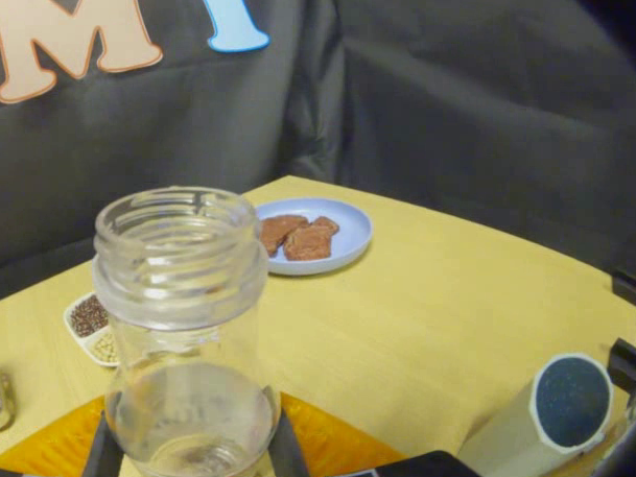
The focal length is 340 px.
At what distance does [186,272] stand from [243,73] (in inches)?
30.88

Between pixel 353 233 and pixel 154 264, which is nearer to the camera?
pixel 154 264

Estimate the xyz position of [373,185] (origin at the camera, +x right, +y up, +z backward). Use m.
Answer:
(0.168, 0.175, -0.986)

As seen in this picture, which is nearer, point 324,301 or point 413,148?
point 324,301

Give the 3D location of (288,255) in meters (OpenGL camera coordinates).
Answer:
(-0.036, -0.024, -0.432)

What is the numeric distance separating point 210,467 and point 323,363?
0.686 feet

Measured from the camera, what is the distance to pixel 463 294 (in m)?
0.404

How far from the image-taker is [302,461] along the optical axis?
3.36 inches

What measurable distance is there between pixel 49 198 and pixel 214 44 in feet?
1.711

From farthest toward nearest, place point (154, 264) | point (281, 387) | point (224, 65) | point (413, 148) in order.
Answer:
1. point (413, 148)
2. point (224, 65)
3. point (281, 387)
4. point (154, 264)

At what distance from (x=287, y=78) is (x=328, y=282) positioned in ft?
2.080

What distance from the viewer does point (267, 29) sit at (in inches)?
27.59

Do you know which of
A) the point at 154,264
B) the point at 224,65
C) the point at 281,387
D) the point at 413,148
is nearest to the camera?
the point at 154,264

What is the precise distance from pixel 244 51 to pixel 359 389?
2.592 ft

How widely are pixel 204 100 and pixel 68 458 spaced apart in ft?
2.453

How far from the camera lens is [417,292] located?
1.318ft

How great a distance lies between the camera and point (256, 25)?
2.224 feet

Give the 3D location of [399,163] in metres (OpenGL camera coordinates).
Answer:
(0.234, 0.232, -0.909)

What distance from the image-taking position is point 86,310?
303mm

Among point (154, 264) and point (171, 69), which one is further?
point (171, 69)

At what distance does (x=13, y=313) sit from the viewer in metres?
0.302

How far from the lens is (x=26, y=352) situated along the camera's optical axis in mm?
250

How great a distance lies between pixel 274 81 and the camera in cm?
75.9
